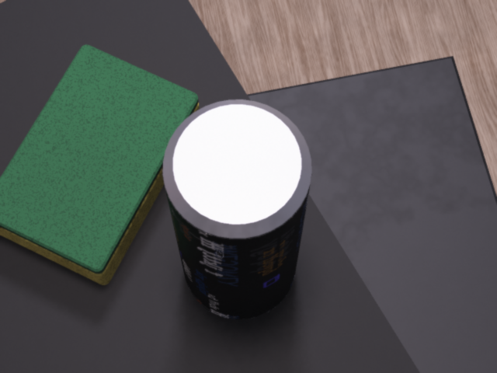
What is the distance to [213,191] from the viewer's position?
1.146 ft

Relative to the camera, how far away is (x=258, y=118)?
359 mm

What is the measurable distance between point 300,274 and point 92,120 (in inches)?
4.83

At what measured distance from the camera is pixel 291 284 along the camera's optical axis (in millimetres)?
465

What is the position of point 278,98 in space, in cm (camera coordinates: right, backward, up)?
(1.5, -51.0, 4.5)

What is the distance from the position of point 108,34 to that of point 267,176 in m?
0.203

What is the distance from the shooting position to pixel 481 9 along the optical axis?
4.566 feet

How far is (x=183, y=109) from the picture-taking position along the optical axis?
1.569ft

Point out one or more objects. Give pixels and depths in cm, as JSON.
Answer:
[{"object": "sponge", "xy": [92, 163], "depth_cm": 46.9}]

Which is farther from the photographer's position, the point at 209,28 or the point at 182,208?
the point at 209,28

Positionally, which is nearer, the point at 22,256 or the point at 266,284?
the point at 266,284

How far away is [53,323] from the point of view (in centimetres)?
46.9

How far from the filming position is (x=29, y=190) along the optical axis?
464mm

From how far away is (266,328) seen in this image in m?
0.469

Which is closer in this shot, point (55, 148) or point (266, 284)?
point (266, 284)

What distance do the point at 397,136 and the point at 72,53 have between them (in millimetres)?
172

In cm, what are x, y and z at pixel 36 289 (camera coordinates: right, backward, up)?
(-10.0, -47.5, -4.9)

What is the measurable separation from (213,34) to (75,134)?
0.923 m
